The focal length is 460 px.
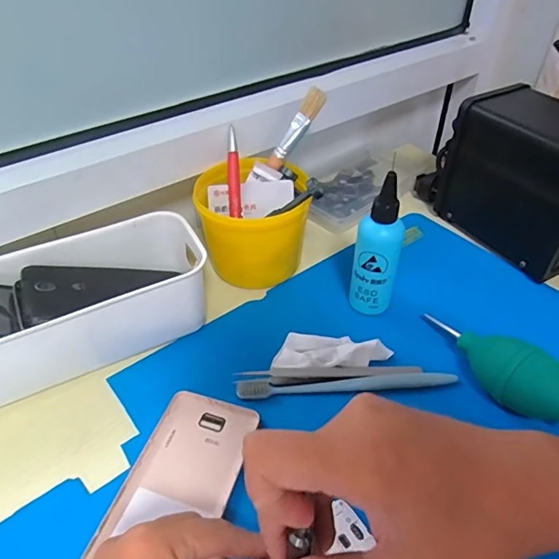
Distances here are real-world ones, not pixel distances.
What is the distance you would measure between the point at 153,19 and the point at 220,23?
141 mm

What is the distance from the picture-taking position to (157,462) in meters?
0.329

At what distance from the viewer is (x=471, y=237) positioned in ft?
1.696

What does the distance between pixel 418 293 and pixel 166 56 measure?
0.839m

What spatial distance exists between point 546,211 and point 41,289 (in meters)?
0.445

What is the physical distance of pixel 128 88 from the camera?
104.6 centimetres

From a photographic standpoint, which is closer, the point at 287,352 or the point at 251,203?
the point at 287,352

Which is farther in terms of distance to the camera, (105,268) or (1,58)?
(1,58)

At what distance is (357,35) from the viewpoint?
829mm

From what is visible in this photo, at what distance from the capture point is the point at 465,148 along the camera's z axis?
0.477 metres

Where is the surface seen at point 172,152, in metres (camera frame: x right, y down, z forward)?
(-0.107, -0.127, 0.466)

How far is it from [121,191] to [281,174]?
0.161 metres

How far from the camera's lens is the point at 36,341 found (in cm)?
36.0

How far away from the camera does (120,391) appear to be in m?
0.375

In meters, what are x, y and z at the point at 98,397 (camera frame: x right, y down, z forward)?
(-0.145, 0.094, 0.372)

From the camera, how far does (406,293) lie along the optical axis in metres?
0.452

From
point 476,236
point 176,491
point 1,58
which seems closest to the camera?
point 176,491

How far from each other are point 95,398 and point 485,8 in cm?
67.1

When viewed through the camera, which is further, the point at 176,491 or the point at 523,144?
the point at 523,144

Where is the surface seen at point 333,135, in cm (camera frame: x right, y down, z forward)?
(7.3, -19.6, 63.2)

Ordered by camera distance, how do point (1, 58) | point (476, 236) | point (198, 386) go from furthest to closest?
point (1, 58) → point (476, 236) → point (198, 386)

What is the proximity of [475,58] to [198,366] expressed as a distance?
1.916 ft

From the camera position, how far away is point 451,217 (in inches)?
21.03
